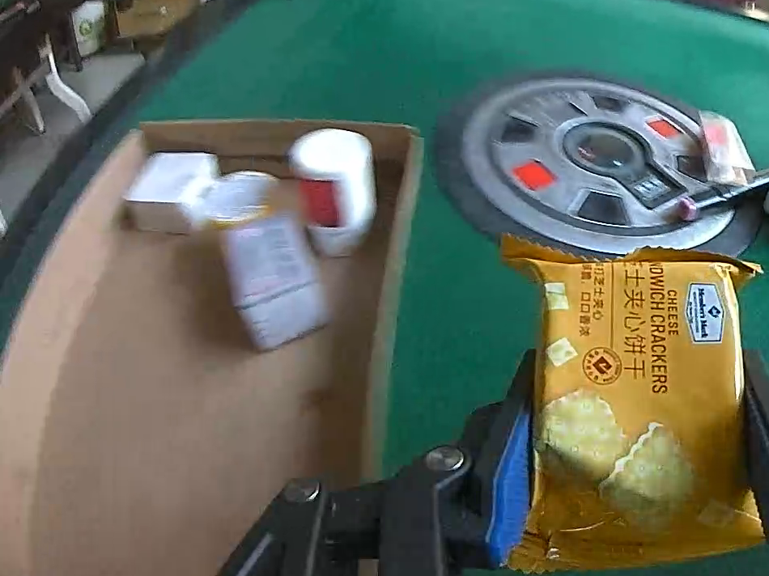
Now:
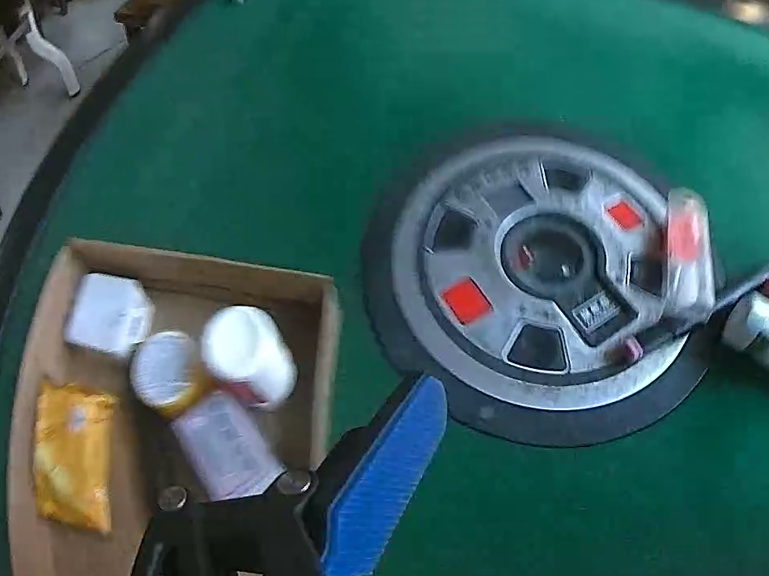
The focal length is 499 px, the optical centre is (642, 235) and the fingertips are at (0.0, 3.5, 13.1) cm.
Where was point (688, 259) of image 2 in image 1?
[725, 149]
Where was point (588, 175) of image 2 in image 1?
[628, 102]
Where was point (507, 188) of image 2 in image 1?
[560, 106]
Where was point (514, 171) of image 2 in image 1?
[564, 97]
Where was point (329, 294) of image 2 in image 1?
[414, 144]
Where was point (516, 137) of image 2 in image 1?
[560, 77]
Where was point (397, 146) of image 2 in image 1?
[454, 82]
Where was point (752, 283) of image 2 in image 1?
out of view
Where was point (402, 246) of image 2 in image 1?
[472, 138]
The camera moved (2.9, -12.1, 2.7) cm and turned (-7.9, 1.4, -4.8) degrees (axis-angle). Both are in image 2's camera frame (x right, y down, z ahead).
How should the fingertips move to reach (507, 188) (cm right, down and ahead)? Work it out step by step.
Match in image 1: (560, 106)
Lens distortion: small
Without the rotation = (560, 106) rotated by (7.9, -1.4, 4.8) degrees = (558, 21)
Disparity in y = 21 − 188 = -167 px
Pixels from centre = 21 − 235 = -214 px
Depth = (focal length × move down − pixels from centre × move ahead) / disparity = (499 × (-12.1) − (-214) × 2.7) / (-167) = (-6037.9 − (-577.8)) / (-167) = -5460.1 / (-167) = 32.7 cm
Right of the camera ≈ -9.2 cm
Down from the camera ≈ -3.2 cm
Offset = (right, down, depth) − fingertips = (-9.2, -3.2, 32.7) − (0.0, 3.5, 13.1) = (-9.2, -6.7, 19.6) cm
Between the fingers? no
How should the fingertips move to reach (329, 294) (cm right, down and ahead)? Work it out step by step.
Match in image 1: (414, 144)
Lens distortion: too large to triangulate
Depth by eye ≈ 20.7 cm
Right of the camera ≈ -15.2 cm
Down from the camera ≈ 2.8 cm
Offset = (right, down, depth) − fingertips = (-15.2, 2.8, 20.7) − (0.0, 3.5, 13.1) = (-15.2, -0.7, 7.6) cm
Between the fingers? no
